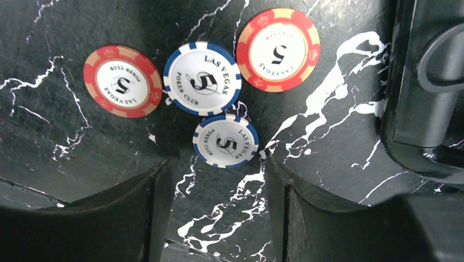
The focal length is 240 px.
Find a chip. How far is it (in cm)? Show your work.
Location: (277, 46)
Edge pixels: (240, 69), (316, 30)
Apparent size = sqrt((316 - 240)**2 + (69 - 30)**2) = 85 px
True size ~ 3.9 cm
Distance = focal length * true size / apparent size = 240 * 3.9 / 85 = 11.0 cm
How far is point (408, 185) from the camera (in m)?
0.169
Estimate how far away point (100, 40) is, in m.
0.113
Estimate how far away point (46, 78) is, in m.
0.124
